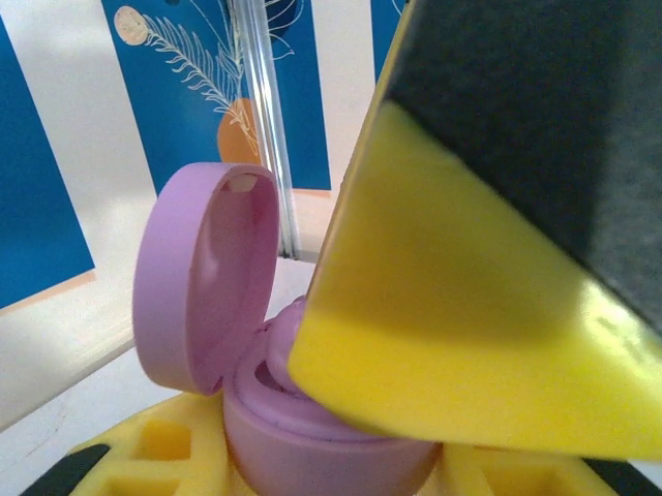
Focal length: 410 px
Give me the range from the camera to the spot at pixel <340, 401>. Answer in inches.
1.7 inches
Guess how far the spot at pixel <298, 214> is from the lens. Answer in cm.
88.9 centimetres
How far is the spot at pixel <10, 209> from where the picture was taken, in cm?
48.1 centimetres
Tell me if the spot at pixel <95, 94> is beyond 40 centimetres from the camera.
yes
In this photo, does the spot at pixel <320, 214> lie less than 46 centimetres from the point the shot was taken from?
no
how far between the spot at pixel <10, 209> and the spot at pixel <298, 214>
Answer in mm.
513 millimetres
